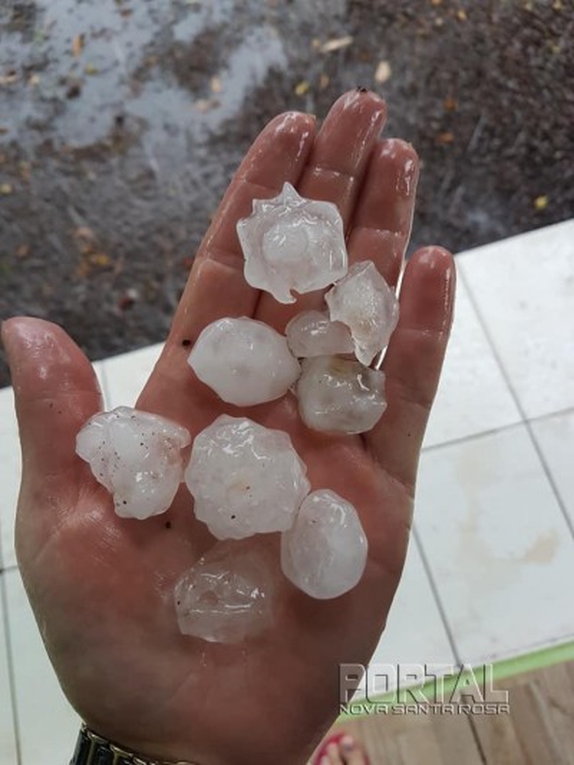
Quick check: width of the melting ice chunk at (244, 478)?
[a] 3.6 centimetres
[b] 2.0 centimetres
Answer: a
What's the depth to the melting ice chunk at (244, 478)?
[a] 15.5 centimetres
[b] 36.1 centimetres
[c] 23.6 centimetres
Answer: b
